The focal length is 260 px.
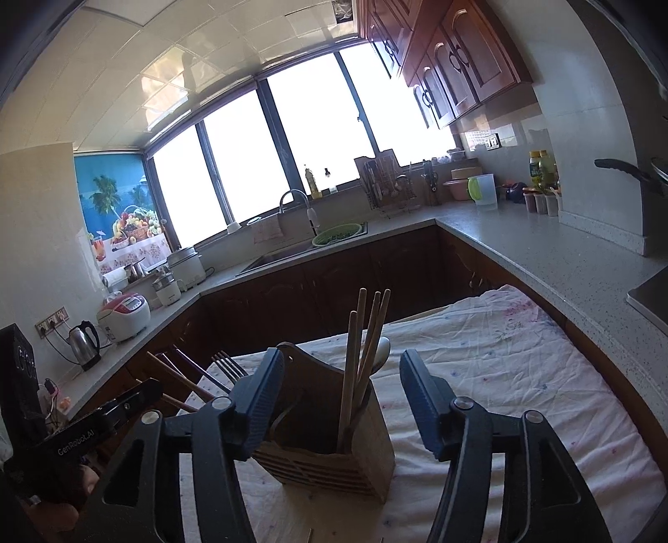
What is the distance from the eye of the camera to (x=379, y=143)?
1.71 m

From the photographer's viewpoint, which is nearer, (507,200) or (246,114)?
(507,200)

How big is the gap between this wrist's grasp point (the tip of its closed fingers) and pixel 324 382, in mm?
108

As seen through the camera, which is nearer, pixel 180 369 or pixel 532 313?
pixel 532 313

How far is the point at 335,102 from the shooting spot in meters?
1.61

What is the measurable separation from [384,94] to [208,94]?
1.50 metres

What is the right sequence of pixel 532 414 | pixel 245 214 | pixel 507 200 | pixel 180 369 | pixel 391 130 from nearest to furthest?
pixel 532 414, pixel 507 200, pixel 180 369, pixel 391 130, pixel 245 214

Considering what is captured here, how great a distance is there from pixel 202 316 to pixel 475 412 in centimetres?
163.0

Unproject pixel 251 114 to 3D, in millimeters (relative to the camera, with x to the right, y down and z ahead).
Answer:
(-730, -1427, 1686)

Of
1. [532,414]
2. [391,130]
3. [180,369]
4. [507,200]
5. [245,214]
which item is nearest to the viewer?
[532,414]

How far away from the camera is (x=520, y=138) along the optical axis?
86.4cm

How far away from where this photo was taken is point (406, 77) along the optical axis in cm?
123.4

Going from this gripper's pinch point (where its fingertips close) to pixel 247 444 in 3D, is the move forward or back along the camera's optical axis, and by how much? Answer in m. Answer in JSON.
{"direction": "back", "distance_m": 0.059}

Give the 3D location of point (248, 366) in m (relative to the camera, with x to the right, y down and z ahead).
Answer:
(-0.215, 0.187, 0.563)

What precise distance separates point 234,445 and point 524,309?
0.52 metres

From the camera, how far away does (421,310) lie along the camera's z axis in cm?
134.0

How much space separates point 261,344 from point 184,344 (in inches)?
19.35

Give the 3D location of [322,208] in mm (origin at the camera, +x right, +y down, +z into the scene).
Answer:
(-117, -543, 1721)

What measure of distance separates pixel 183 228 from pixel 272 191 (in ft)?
3.22

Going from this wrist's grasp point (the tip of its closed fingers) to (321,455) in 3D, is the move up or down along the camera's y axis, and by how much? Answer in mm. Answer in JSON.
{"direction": "down", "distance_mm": 104}

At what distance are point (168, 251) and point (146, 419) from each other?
99.75 inches

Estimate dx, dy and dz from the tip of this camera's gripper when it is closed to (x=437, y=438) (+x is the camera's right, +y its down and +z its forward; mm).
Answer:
(31, 13, -59)

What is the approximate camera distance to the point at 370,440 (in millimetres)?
190

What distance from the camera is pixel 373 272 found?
1.30m

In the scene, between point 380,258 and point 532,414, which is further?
point 380,258

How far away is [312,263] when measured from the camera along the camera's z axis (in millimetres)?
1315

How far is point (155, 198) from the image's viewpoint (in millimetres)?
1916
